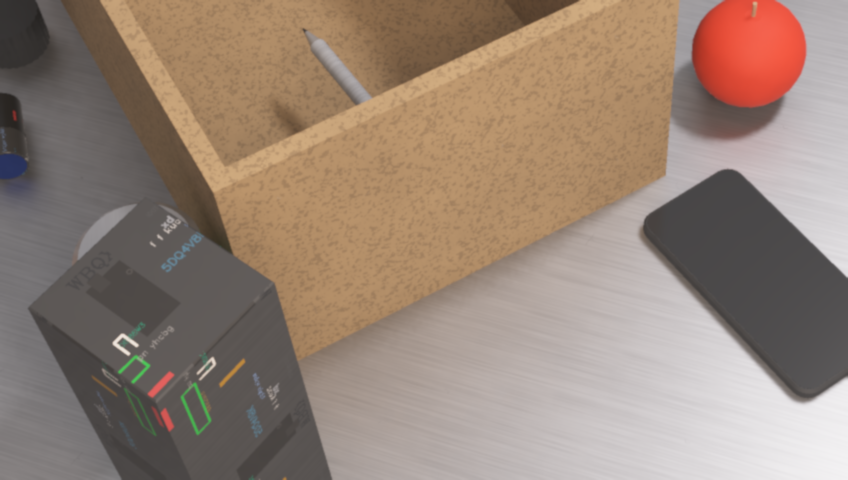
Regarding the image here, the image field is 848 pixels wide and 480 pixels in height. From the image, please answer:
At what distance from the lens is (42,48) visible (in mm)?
1010

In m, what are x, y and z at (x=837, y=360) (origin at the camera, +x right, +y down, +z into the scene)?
(0.221, 0.064, 0.826)

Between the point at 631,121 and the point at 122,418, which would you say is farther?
the point at 631,121

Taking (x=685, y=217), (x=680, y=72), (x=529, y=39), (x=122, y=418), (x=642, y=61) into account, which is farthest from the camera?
(x=680, y=72)

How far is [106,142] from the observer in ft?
3.17

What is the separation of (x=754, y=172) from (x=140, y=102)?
35.8cm

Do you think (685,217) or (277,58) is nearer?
(685,217)

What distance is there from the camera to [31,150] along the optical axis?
966mm

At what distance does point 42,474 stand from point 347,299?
7.48 inches

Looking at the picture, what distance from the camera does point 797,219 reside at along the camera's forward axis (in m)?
0.89

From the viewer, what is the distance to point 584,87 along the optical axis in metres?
0.81

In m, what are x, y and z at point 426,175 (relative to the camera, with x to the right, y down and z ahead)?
(0.001, -0.033, 0.795)

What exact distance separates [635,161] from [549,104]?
0.341 ft

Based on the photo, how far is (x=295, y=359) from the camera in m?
0.69

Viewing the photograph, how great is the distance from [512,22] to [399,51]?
0.07m

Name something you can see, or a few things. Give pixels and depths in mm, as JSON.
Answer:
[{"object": "pen", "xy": [337, 69], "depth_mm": 911}]

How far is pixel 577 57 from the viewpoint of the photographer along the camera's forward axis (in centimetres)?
78.5

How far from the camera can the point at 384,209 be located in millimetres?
798
